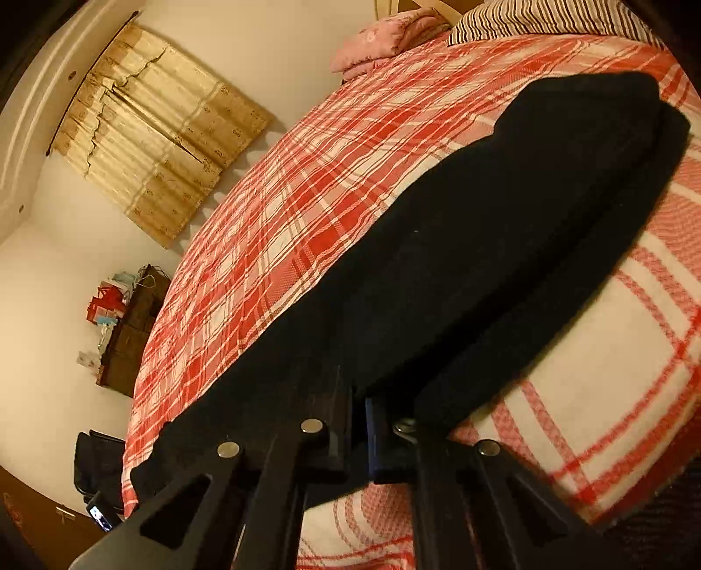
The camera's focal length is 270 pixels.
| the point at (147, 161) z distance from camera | 1561 mm |
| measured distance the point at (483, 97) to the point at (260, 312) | 352 mm |
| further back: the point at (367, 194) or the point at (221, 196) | The point at (221, 196) |
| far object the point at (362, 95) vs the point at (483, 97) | The point at (362, 95) |
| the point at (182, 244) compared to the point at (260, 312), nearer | The point at (260, 312) |
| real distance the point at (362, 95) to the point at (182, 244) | 2297 mm |
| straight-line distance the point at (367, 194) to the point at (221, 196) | 2285 mm |
